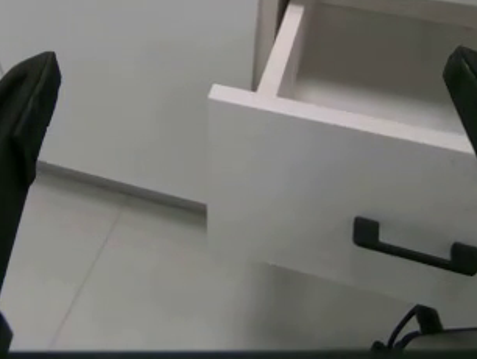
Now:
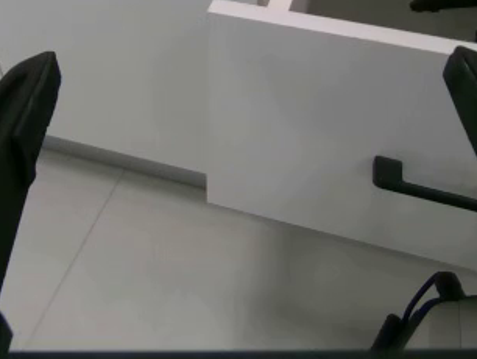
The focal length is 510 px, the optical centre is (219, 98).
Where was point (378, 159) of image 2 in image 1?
[357, 220]
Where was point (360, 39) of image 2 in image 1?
[340, 128]
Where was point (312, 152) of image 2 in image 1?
[300, 212]
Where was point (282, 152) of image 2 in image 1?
[274, 211]
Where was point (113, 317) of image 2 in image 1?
[119, 339]
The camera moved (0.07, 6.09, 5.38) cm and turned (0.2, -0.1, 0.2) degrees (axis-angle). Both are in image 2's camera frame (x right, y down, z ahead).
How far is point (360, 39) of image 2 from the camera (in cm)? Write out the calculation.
In image 1: (340, 128)
Lens distortion: small
Without the rotation = (340, 128) rotated by (-0.2, 0.1, -0.2) degrees = (341, 129)
Shift in y = 129 - 39 = 90 px
Pixels from centre = 129 - 98 = 31 px
Depth = (focal length * move down - pixels from centre * move ahead) / shift = (510 * 6.09 - 31 * 5.38) / 90 = (3105.9 - 166.78) / 90 = 2939.12 / 90 = 32.7 cm
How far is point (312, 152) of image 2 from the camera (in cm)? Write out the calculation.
In image 1: (300, 212)
Lens distortion: small
Without the rotation = (300, 212) rotated by (-0.2, 0.1, -0.2) degrees = (301, 214)
Shift in y = 214 - 152 = 62 px
Pixels from centre = 214 - 98 = 116 px
Depth = (focal length * move down - pixels from centre * move ahead) / shift = (510 * 6.09 - 116 * 5.38) / 62 = (3105.9 - 624.08) / 62 = 2481.82 / 62 = 40.0 cm
